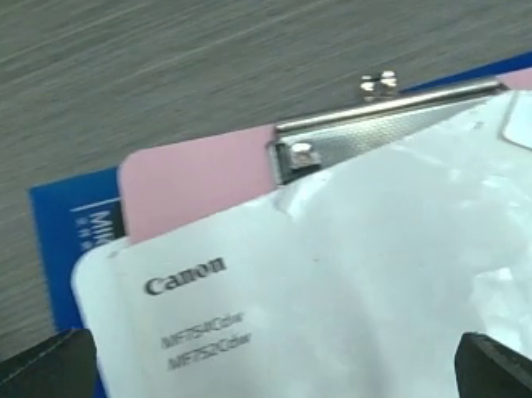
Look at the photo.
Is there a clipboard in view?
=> Yes.
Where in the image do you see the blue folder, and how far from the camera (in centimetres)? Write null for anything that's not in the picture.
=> 89,236, 24.3 centimetres
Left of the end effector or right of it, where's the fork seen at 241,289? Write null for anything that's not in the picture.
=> null
